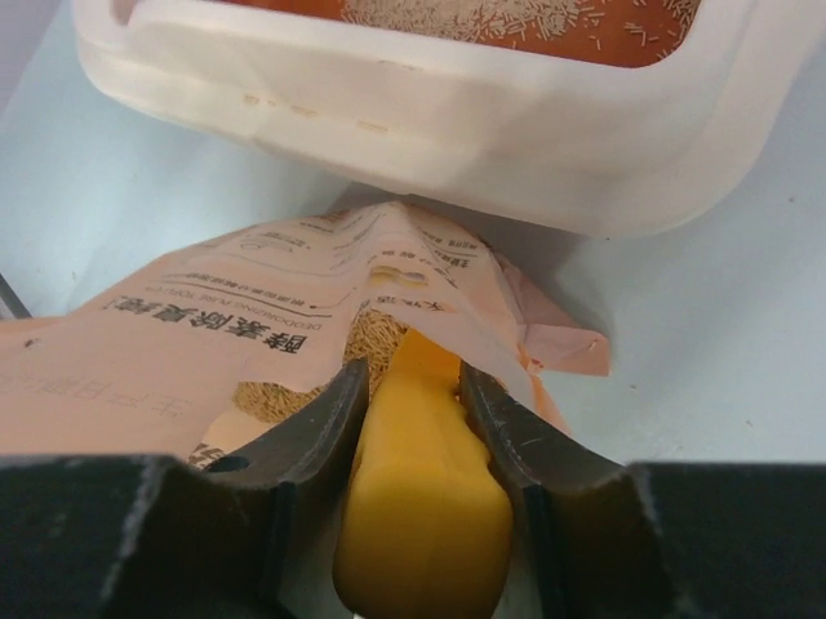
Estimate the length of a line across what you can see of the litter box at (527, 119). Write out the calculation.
Actual size ≈ 30.3 cm
Endpoints: (161, 119), (775, 119)
Apparent size = 775 - 161 = 614 px
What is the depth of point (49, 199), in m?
0.477
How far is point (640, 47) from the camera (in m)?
0.289
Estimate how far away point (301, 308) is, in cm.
18.2
